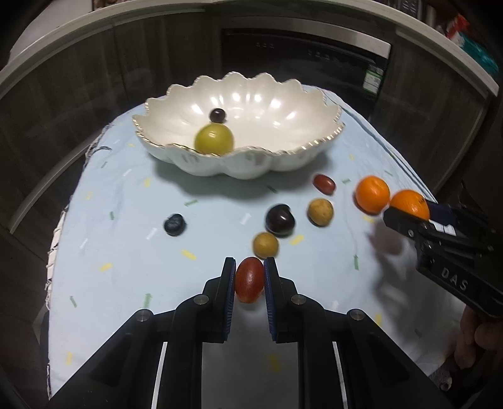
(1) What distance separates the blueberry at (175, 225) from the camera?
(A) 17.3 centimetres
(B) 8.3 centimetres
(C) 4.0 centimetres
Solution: A
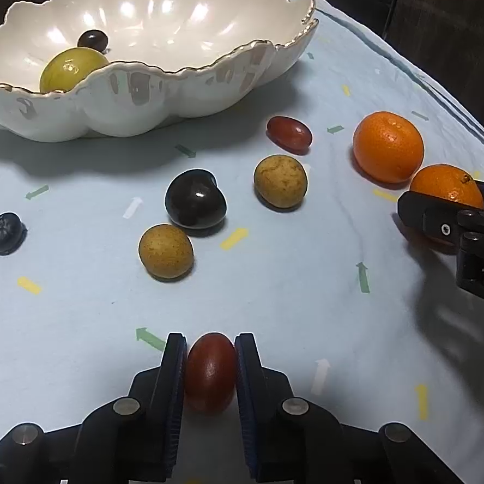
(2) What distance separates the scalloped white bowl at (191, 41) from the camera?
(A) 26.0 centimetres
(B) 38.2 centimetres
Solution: A
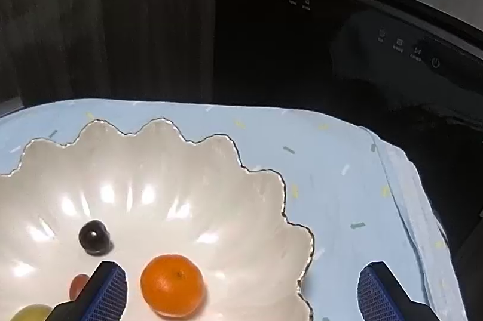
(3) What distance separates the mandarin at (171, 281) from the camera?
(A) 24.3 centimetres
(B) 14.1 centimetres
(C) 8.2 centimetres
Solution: A
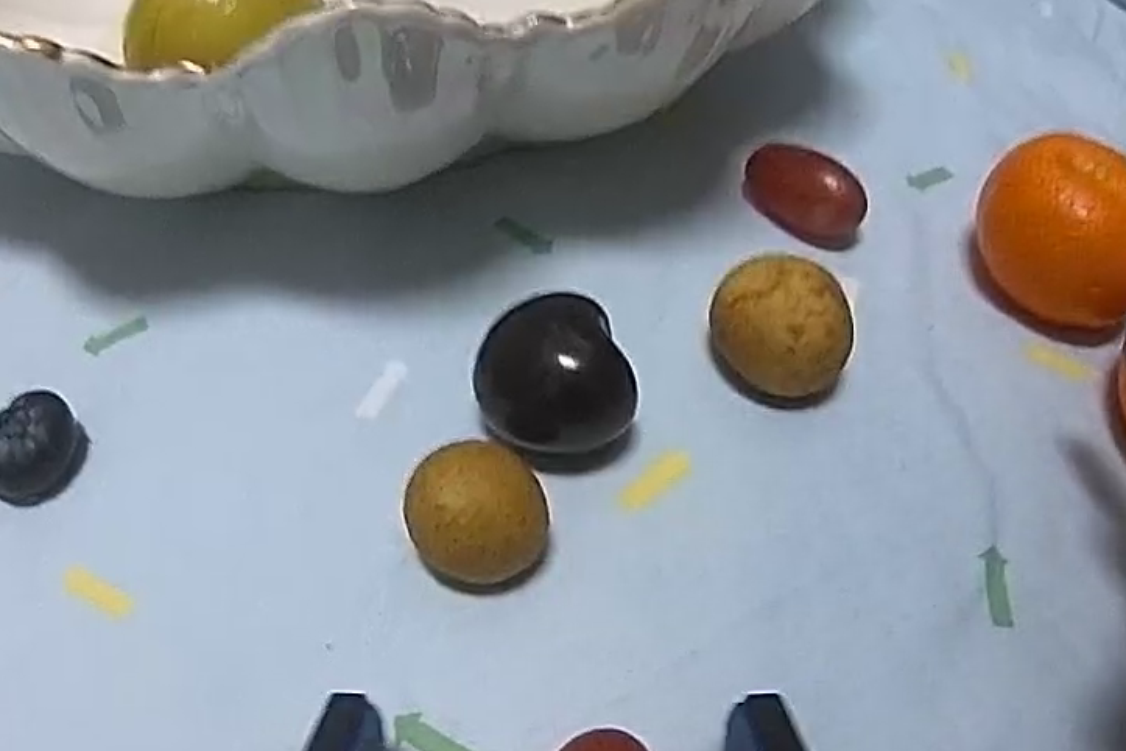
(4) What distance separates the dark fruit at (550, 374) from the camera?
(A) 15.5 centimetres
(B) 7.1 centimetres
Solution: A
